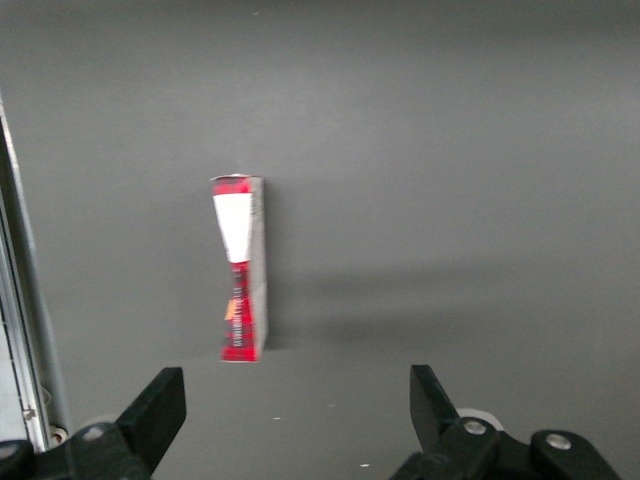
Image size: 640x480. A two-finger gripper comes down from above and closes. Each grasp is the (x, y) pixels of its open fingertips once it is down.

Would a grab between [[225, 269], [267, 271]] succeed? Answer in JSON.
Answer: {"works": true}

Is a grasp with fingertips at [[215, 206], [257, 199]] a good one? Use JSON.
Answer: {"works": false, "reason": "off_balance"}

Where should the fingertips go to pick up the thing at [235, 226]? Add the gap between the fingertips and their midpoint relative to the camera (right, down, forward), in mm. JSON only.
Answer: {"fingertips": [[219, 264], [270, 268]], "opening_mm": 60, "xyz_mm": [-91, 24, 450]}

